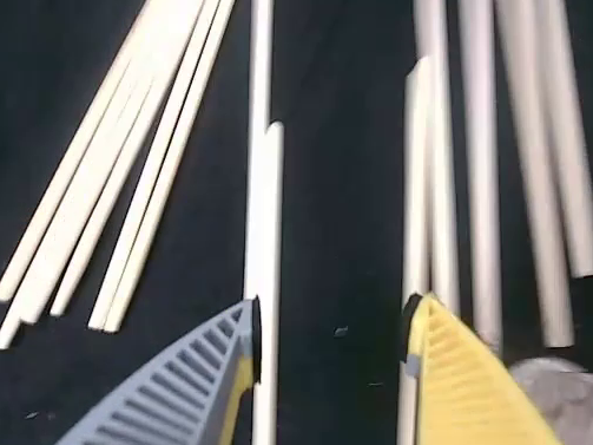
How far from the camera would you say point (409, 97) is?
0.236 metres

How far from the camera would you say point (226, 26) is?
0.231 metres

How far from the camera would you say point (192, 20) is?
0.227 metres

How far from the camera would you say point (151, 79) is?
0.220 metres

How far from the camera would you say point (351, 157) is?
0.227 metres

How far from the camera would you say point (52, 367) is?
0.195 metres

